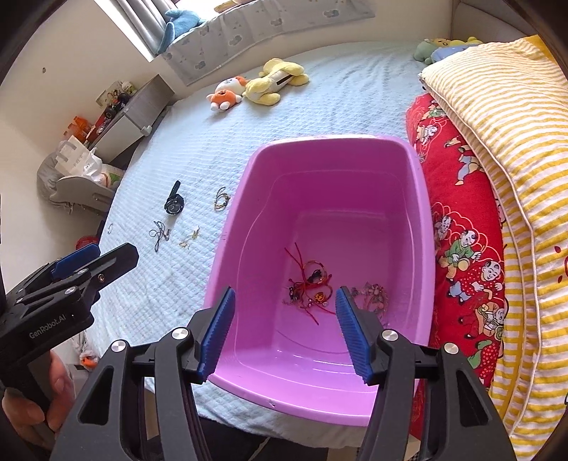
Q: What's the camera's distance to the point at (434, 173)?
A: About 24.6 cm.
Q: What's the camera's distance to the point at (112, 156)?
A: About 98.8 cm.
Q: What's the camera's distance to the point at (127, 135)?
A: About 86.8 cm.
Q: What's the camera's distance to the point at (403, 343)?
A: About 6.9 cm.
